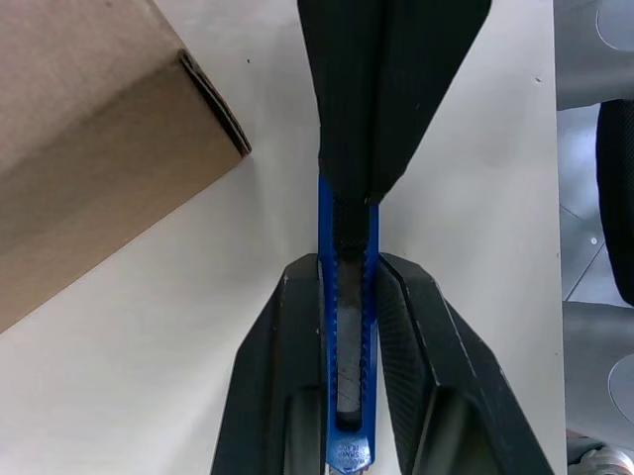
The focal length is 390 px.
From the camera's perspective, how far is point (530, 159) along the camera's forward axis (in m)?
0.12

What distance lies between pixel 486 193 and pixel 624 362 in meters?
0.24

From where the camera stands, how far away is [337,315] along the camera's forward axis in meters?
0.10

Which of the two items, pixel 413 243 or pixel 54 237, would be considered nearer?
pixel 54 237

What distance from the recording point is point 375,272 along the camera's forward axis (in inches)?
3.59

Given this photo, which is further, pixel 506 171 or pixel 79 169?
pixel 506 171

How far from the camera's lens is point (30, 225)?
0.06 m

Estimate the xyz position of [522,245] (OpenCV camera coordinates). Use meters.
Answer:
(0.060, 0.002, 0.114)

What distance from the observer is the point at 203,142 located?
79 millimetres

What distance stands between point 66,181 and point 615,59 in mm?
342

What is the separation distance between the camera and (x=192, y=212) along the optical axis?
0.11 metres

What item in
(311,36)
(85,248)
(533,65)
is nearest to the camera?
(311,36)

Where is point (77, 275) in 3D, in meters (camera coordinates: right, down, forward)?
(-0.062, 0.010, 0.101)

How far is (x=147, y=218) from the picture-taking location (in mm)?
95

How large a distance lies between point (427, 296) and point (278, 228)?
50mm

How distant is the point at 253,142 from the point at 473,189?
0.214ft

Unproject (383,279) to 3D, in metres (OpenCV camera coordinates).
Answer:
(0.014, 0.009, 0.083)

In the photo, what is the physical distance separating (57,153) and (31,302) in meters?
0.06

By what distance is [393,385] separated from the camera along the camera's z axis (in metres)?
0.07

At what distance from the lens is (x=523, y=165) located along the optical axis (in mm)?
116

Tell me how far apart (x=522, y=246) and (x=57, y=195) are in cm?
11.5

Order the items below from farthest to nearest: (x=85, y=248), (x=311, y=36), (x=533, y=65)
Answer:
(x=533, y=65) → (x=85, y=248) → (x=311, y=36)

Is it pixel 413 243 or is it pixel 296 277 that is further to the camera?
pixel 413 243
